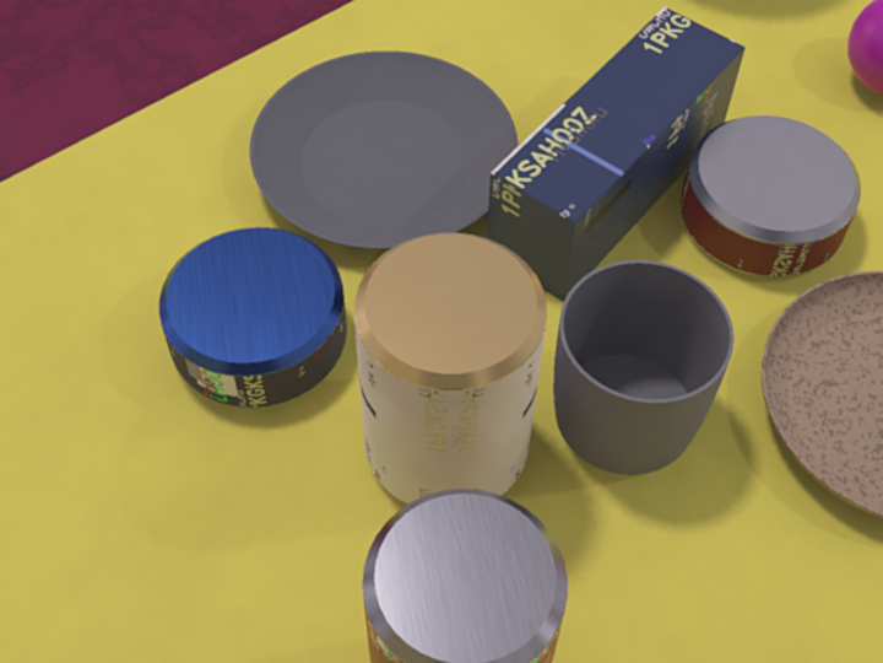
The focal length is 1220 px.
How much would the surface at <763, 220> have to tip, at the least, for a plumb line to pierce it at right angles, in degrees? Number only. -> 1
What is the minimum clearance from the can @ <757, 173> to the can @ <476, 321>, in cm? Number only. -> 13.3
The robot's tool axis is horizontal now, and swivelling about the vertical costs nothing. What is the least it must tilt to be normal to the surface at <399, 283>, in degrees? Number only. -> 90
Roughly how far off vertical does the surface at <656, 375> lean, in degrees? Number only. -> 90
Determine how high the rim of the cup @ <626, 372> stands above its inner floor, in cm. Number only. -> 6.6
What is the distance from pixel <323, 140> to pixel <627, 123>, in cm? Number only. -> 16.9
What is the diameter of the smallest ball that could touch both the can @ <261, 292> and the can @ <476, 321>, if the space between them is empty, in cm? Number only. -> 2.8
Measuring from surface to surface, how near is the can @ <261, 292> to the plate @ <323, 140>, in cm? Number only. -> 1.3
